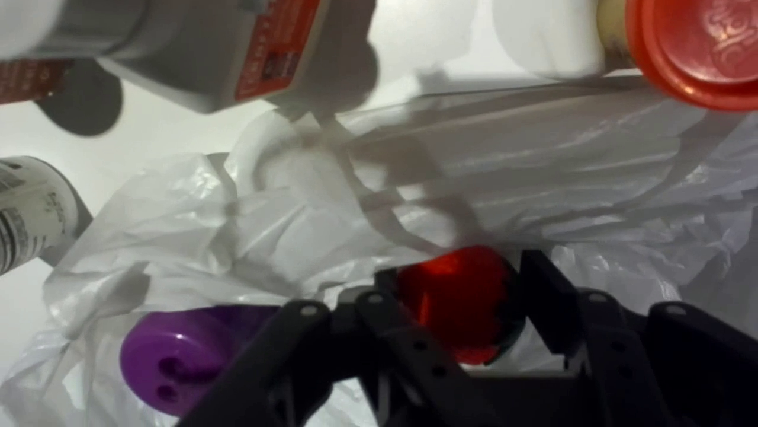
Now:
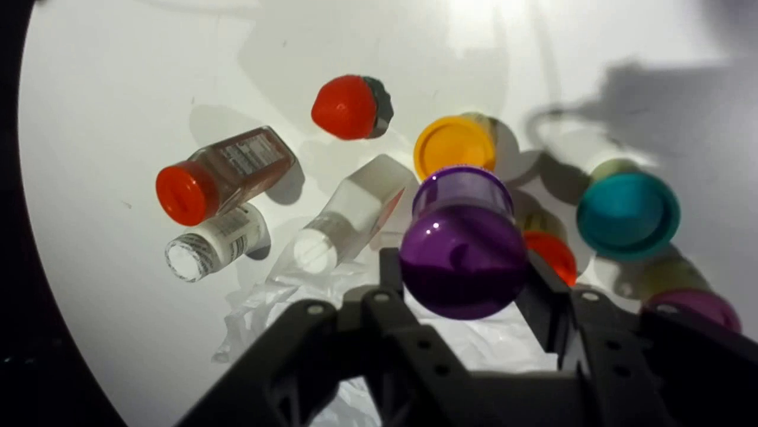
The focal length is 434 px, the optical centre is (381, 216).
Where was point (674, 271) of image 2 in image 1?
out of view
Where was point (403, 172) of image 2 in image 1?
out of view
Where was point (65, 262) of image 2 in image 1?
out of view
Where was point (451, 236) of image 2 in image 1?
moved
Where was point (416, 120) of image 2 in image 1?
out of view
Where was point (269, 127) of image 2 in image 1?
out of view
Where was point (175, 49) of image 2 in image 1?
out of view
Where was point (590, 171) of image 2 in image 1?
out of view
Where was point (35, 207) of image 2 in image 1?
out of view
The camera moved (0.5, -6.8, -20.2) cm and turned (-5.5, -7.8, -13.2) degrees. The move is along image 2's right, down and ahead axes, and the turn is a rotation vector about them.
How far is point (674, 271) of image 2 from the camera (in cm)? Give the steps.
In image 1: out of view, so can't triangulate
Depth by eye ≈ 27.5 cm
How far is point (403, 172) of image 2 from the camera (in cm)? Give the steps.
In image 1: out of view, so can't triangulate
Depth by eye ≈ 33.1 cm
